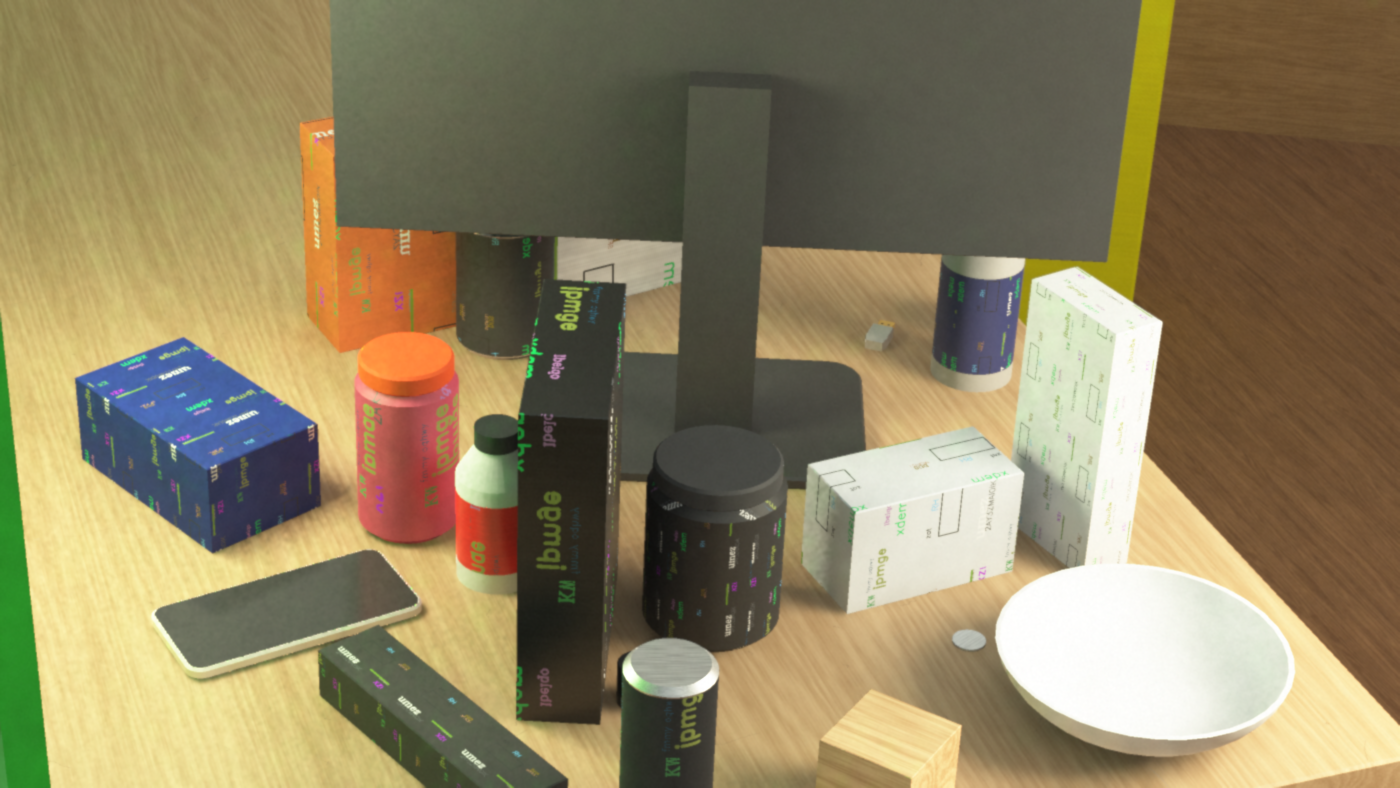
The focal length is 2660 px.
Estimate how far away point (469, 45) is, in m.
1.784
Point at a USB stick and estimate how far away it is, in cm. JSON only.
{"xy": [879, 335], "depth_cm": 204.0}
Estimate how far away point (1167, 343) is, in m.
3.694
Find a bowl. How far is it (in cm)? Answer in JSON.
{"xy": [1143, 658], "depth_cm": 169.8}
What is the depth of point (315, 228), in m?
1.986
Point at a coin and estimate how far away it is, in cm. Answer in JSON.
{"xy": [969, 640], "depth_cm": 171.2}
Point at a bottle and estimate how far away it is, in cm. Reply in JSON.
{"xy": [488, 507], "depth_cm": 170.4}
